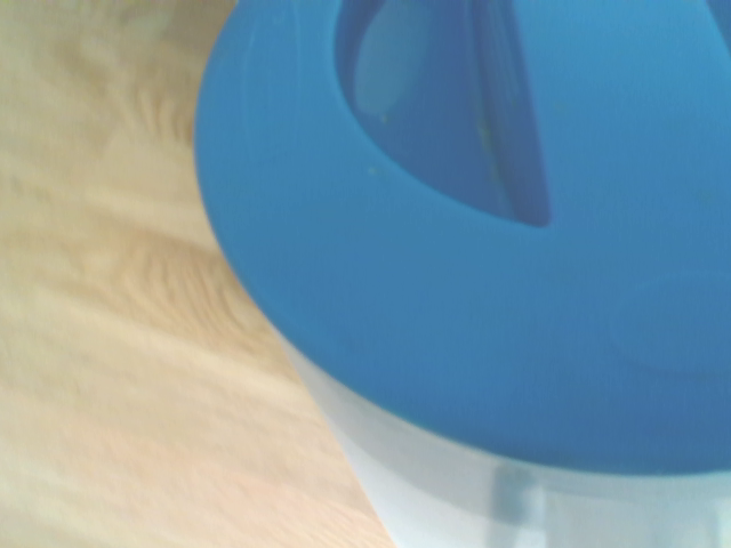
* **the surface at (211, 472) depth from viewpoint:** 36.7 centimeters
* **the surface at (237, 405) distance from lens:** 37.7 centimeters
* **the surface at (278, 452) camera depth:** 37.4 centimeters
